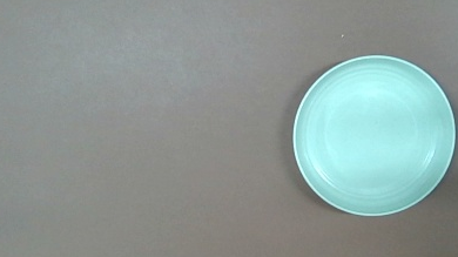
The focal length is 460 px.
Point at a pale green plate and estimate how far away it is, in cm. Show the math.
Location: (375, 122)
Endpoints: (294, 135), (455, 135)
Size in the image = 455 - 294 = 161 px
Physical size: about 18.4 cm
Depth = focal length * physical size / size in the image = 460 * 18.4 / 161 = 52.6 cm
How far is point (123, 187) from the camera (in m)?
0.561
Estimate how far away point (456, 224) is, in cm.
55.1
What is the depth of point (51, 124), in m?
0.554
